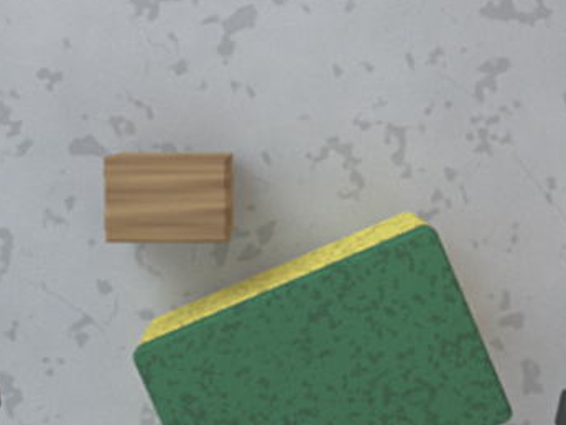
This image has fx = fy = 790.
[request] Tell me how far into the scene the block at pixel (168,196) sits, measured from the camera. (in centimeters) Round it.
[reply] ~22 cm
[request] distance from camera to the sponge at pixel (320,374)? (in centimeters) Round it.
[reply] ~22 cm
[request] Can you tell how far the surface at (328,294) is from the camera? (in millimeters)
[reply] ~214 mm
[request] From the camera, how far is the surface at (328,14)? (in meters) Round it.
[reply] ~0.24 m
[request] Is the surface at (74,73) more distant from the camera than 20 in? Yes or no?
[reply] no
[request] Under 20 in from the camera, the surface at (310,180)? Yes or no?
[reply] yes
